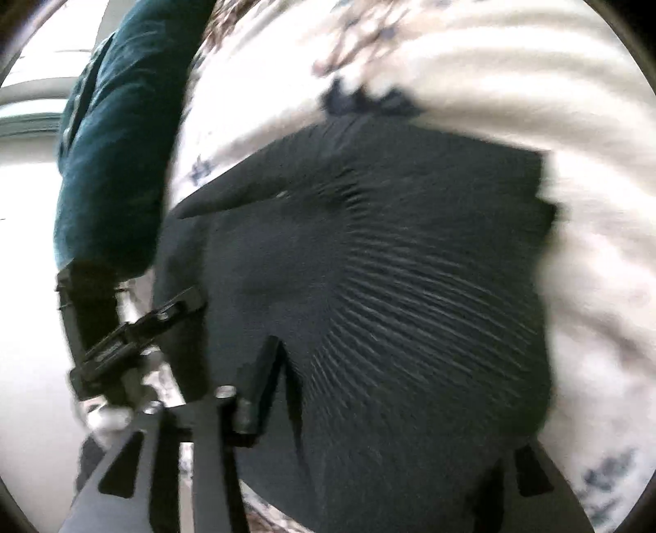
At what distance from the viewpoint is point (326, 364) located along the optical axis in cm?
10.9

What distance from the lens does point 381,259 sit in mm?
91

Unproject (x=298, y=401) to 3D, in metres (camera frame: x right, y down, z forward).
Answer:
(-0.014, 0.064, 0.118)

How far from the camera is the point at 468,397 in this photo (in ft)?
0.232

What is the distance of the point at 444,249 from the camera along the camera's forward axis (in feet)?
0.252

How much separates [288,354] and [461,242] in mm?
96

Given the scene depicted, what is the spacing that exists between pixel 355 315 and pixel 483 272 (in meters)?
0.051

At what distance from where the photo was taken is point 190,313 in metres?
0.177

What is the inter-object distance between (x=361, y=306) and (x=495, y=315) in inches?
1.98

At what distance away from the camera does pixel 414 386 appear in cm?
8.3

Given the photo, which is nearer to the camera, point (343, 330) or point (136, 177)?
point (343, 330)

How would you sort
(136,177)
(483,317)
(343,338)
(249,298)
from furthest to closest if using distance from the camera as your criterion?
(136,177), (249,298), (343,338), (483,317)

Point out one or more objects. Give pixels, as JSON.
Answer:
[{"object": "blanket", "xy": [533, 61]}]

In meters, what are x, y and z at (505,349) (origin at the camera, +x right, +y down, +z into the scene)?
(0.059, 0.024, 0.065)

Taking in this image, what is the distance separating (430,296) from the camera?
0.261 ft

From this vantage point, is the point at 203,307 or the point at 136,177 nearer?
the point at 203,307

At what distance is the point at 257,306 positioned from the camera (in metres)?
0.141

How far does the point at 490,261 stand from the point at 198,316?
193mm
